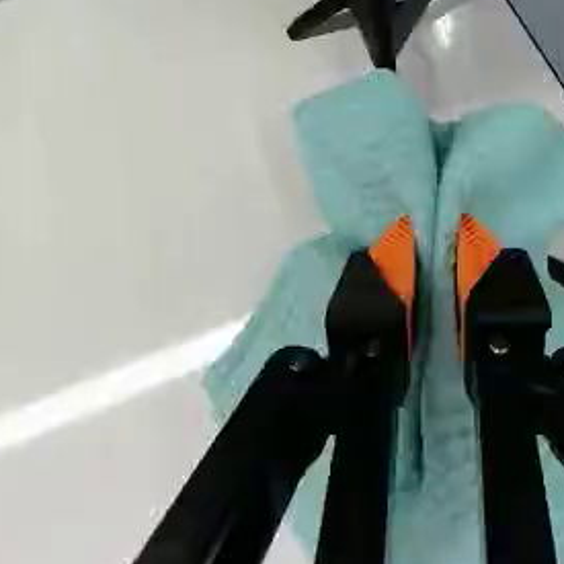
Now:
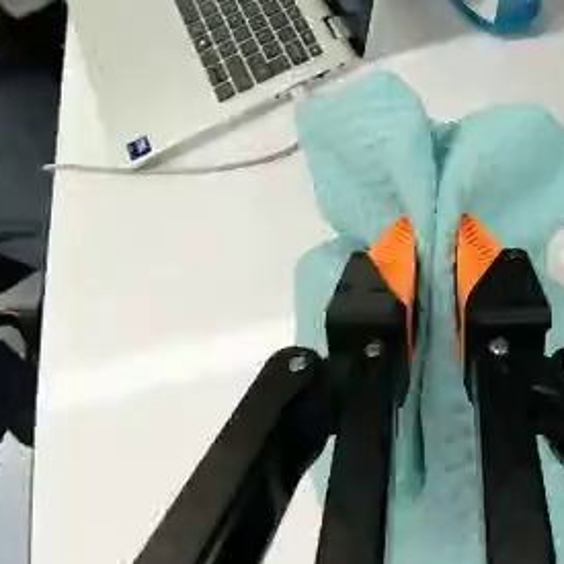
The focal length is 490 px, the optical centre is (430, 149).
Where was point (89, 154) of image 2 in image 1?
out of view
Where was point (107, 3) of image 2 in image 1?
out of view
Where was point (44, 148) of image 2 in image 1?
out of view
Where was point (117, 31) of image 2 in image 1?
out of view
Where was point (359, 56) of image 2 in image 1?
out of view
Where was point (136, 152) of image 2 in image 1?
out of view
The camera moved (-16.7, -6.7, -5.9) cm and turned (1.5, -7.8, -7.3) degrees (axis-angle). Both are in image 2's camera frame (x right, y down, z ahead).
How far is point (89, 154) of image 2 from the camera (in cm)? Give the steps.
In image 1: out of view, so can't triangulate
Estimated depth ≈ 43.0 cm
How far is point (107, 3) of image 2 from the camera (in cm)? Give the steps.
In image 1: out of view, so can't triangulate
Estimated depth ≈ 49.0 cm
